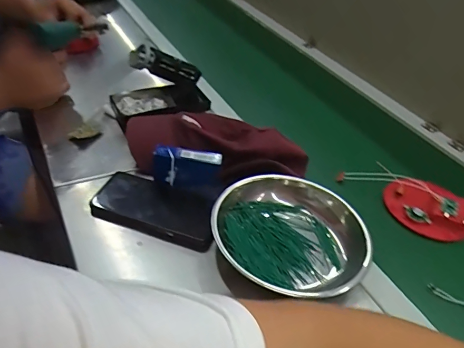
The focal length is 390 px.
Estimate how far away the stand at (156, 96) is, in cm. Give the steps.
Endpoints: (109, 96), (201, 72)
Physical size ≈ 16.3 cm
Size in pixels = √((201 − 109)² + (96 − 72)²) = 95 px
Distance = focal length × physical size ÷ size in pixels = 390 × 16.3 ÷ 95 = 66.9 cm
